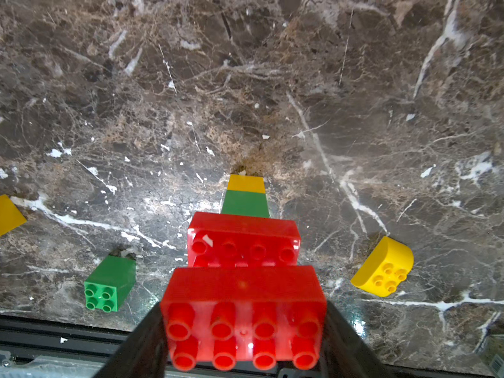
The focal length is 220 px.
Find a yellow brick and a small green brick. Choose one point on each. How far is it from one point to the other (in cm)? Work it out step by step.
Yellow brick: pixel (385, 269), depth ≈ 21.5 cm
Small green brick: pixel (108, 285), depth ≈ 21.0 cm
Gap in the image plane ≈ 27.5 cm
Depth gap = 21.5 - 21.0 = 0.5 cm
Total distance = √(gap in the image plane² + depth gap²) = √(27.5² + 0.5²) = 27.5 cm
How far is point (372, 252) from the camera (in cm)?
23.5
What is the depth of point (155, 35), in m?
0.17
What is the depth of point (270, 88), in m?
0.18
